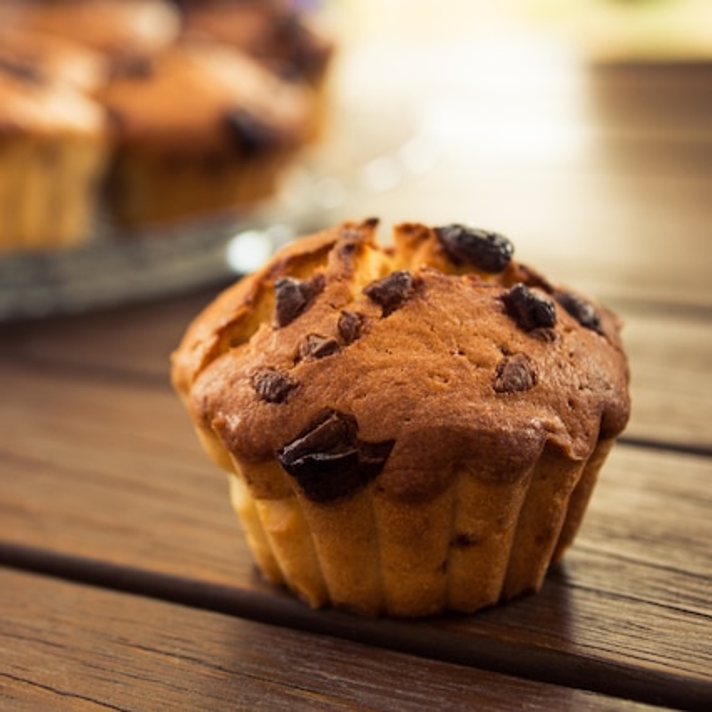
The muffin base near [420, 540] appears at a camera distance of 26.0 cm.
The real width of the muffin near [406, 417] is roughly 7.1 cm.
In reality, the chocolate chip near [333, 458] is 1.7 cm wide.
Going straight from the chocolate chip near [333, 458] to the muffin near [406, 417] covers 1.3 cm.
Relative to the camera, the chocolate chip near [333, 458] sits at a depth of 25.2 cm.
